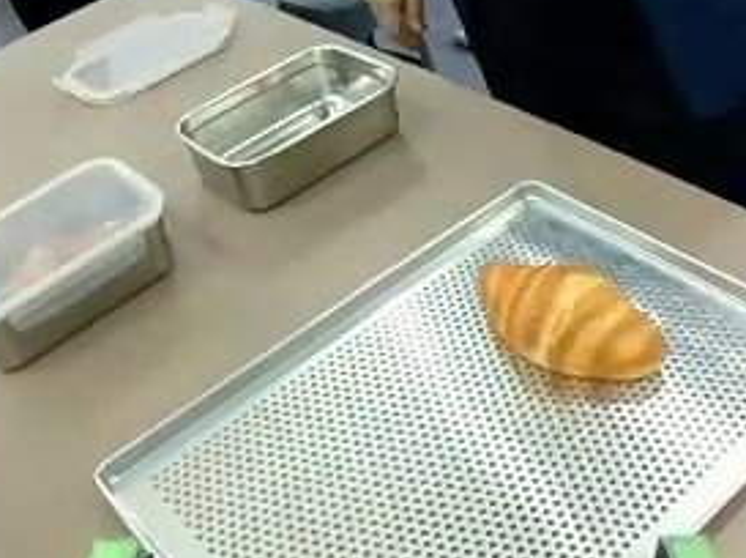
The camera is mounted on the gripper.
What would a ruler say the croissant is, lengthwise?
11.7 centimetres
Grasp planning: width of the croissant?
6.8 centimetres
Distance from the perforated silver tray seen at <403, 518> to the croissant seen at <558, 318>?
15.7 centimetres
What's the range from the camera to the croissant?
61.3 centimetres
